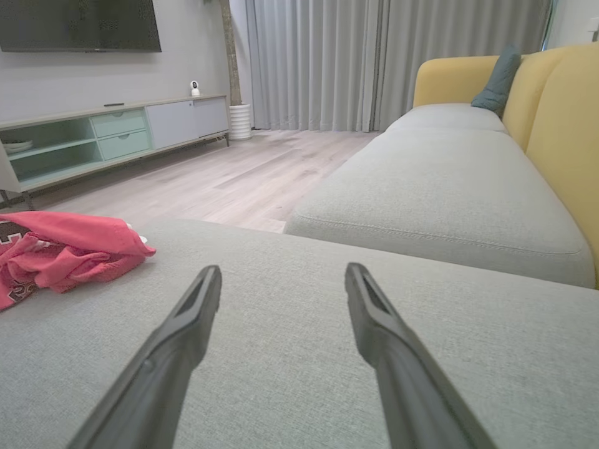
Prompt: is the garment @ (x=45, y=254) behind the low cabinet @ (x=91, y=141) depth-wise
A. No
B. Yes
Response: A.

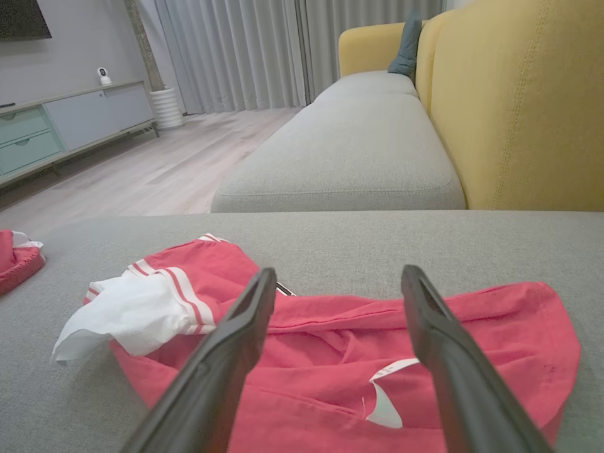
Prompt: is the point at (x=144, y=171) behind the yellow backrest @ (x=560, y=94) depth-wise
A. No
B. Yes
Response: B.

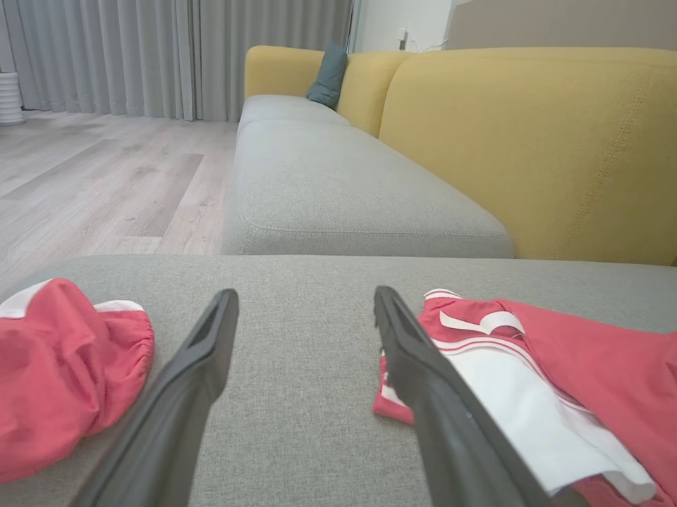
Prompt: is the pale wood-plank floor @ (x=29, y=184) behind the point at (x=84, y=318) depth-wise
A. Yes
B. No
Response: A.

